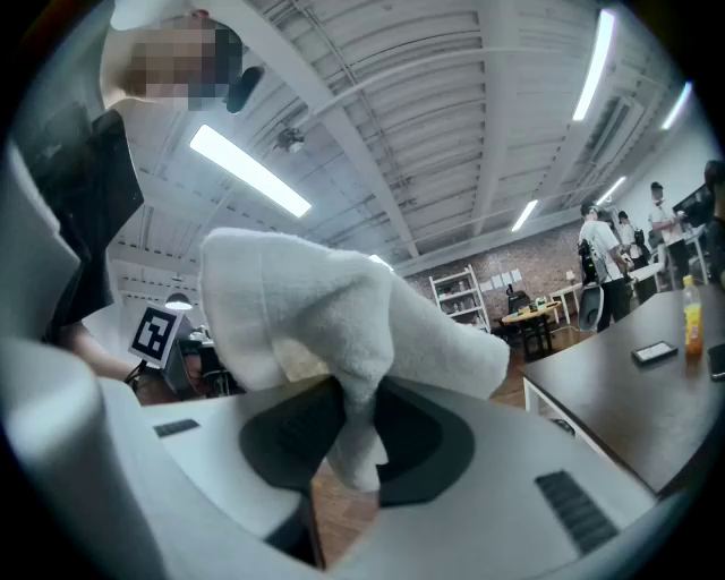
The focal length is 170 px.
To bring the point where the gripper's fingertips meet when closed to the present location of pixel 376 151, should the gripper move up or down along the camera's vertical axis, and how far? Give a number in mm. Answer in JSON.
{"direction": "up", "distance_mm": 1611}

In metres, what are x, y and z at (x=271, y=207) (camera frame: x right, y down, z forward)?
(-1.267, -1.130, 2.115)

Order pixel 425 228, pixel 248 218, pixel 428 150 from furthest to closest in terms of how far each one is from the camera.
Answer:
1. pixel 425 228
2. pixel 248 218
3. pixel 428 150

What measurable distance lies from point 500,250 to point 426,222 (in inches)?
90.58

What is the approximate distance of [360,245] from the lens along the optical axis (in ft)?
12.388

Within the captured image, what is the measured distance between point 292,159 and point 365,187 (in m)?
1.021

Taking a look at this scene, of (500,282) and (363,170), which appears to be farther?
(500,282)

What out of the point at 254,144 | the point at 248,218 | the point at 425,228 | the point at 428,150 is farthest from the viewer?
the point at 425,228

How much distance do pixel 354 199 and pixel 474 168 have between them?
190.1 cm

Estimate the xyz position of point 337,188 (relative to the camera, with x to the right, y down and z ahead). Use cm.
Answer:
(-33.0, -133.5, 209.3)

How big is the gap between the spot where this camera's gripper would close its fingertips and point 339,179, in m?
2.346

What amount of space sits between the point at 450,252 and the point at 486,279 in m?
1.173

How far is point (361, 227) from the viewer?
3.112 m

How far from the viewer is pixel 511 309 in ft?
8.499

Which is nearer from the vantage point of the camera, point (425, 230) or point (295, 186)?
point (295, 186)

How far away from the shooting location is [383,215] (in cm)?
289.2

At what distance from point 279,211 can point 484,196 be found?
3274 mm

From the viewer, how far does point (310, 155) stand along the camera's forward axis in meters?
1.542

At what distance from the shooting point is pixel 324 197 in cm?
219.6

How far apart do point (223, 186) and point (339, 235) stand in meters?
2.084

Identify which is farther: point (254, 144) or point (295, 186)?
point (295, 186)

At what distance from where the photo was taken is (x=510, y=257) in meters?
3.542

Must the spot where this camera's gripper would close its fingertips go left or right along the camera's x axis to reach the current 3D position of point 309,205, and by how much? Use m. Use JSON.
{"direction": "left", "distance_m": 0.512}

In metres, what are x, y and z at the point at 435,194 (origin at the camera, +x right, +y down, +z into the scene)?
(1.225, -1.560, 2.506)

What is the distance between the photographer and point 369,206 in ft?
8.502

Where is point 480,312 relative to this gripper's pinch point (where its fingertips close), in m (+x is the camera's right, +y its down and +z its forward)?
(2.886, 0.524, 3.529)

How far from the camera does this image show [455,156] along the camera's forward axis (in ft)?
5.850
